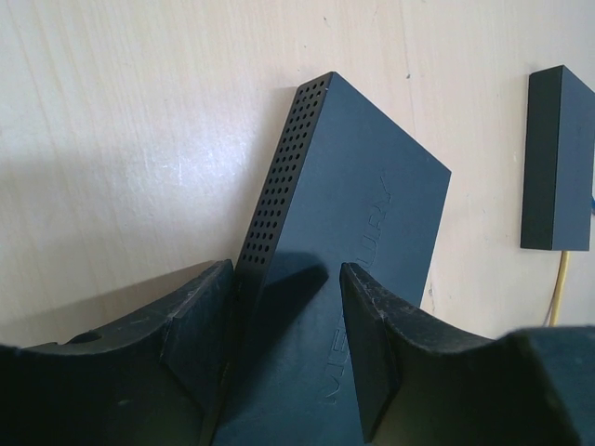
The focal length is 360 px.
what depth is the switch at pixel (353,204) at
~159 millimetres
How far off is the spot at (471,307) from whoever took this picture?
~275 millimetres
What's the 3D distance the switch at pixel (353,204) to the spot at (221,40)?
~87 millimetres
Depth to the spot at (221,40), please.
~146 millimetres
Tell me if the spot at (53,59) is beyond 200 millimetres from the camera. True or false?
false
Find the depth of the spot at (21,287).
~110 millimetres
The spot at (490,19) is how far from the camera?
~274 millimetres
The spot at (53,59) to the spot at (490,19), how far?
~294 millimetres
